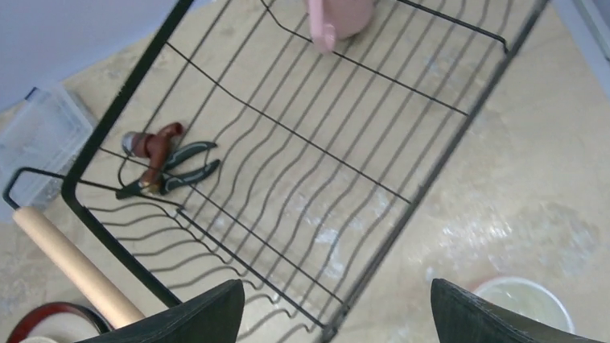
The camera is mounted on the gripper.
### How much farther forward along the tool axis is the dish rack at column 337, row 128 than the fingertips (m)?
0.30

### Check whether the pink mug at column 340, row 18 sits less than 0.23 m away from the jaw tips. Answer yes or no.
no

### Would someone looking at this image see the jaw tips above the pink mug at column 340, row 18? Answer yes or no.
no

